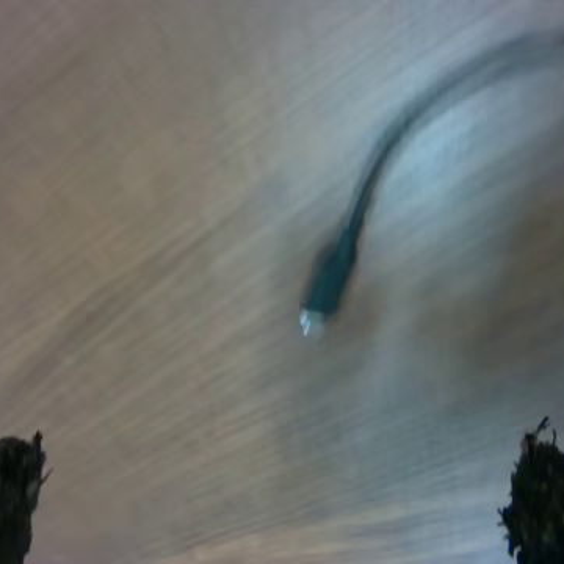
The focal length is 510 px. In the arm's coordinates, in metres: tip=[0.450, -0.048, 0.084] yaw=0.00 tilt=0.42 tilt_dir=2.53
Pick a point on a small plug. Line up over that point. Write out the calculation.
Small plug: pixel (337, 259)
Spot straight below the gripper: (370, 334)
Error right in the picture ≈ -0.013 m
Error up in the picture ≈ 0.026 m
Picture right, in the arm's axes = (cos(yaw), sin(yaw)) = (cos(0.00), sin(0.00)) = (1.000, 0.000)
Picture up, in the arm's axes = (-sin(yaw), cos(yaw)) = (0.000, 1.000)
Move = error right × picture right + error up × picture up = -0.013 × (1.000, 0.000) + 0.026 × (0.000, 1.000) = (-0.013, 0.026) m
New position = tip + move = (0.450, -0.048) + (-0.013, 0.026) = (0.437, -0.022) m
Length of the move = √((-0.013)² + 0.026²) = 0.029 m
Lined up before moving (within 0.02 m)? 0.029 ≥ 0.02, so no
